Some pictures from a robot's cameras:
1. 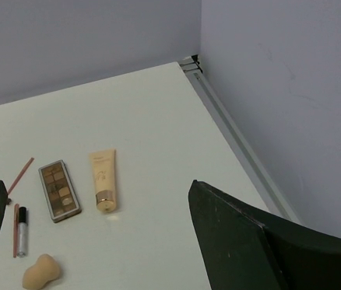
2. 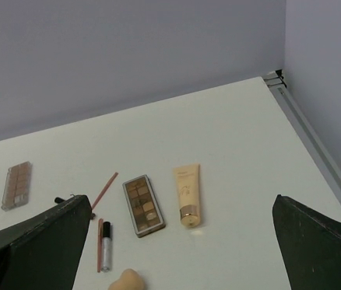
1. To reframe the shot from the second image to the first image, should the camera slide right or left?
right
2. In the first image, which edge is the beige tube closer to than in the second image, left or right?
left
